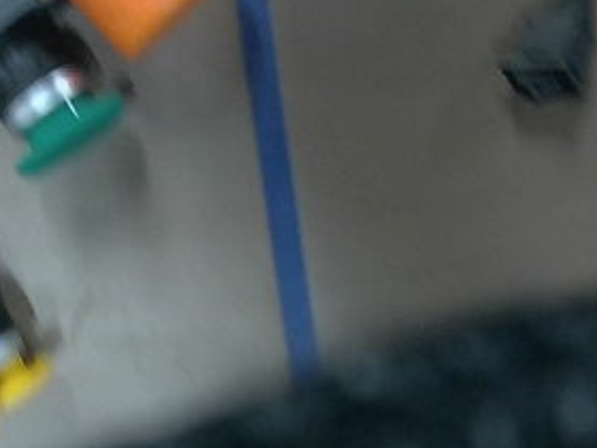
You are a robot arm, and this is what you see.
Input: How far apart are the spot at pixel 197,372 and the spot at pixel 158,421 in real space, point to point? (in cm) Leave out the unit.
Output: 2.1
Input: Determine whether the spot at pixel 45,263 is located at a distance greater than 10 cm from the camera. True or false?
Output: True.
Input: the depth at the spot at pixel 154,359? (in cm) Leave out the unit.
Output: 31.9
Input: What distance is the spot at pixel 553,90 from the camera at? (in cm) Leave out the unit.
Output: 30.6
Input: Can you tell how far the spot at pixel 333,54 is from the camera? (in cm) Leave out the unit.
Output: 31.7
